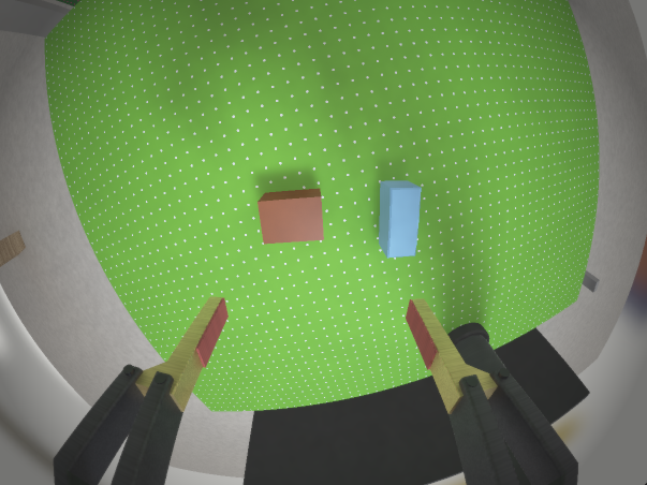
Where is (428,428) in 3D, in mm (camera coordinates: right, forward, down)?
(224, 408, 396)

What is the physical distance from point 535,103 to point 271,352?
1.543 ft

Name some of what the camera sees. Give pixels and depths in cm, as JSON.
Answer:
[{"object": "block", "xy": [291, 216], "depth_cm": 20.8}]

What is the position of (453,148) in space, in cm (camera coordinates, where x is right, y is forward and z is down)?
(13.2, 22.3, -9.5)

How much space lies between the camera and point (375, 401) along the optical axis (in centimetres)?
51.7

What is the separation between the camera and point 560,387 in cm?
32.8

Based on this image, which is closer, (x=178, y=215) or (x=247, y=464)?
(x=178, y=215)

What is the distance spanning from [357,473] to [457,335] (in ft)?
1.175

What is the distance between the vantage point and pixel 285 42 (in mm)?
179

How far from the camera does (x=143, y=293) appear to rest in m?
0.276

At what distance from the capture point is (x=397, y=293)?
287mm

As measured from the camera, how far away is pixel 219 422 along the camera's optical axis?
2.032m

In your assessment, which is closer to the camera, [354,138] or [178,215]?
[354,138]

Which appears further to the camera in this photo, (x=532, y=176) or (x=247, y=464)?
(x=247, y=464)

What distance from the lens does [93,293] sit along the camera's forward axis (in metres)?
1.373

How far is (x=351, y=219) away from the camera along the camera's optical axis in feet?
0.817

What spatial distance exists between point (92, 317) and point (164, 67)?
2366mm

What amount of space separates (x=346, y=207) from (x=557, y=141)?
0.306 m
